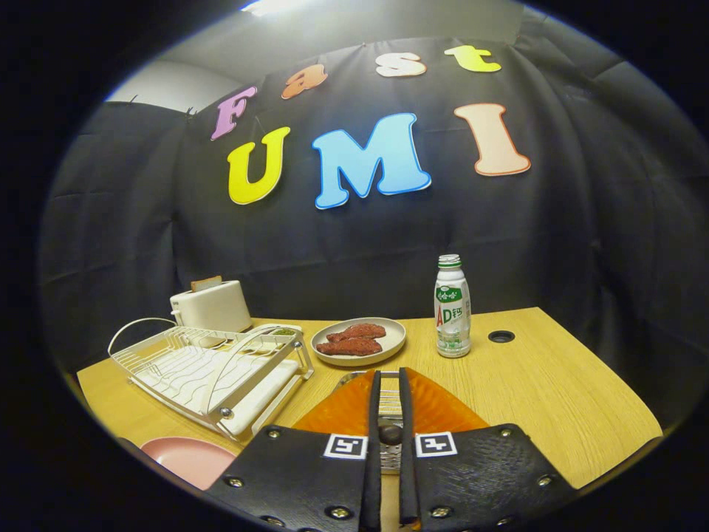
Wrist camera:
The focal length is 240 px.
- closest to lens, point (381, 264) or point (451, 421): point (451, 421)
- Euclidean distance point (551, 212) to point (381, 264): 20 in
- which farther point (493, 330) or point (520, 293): point (520, 293)
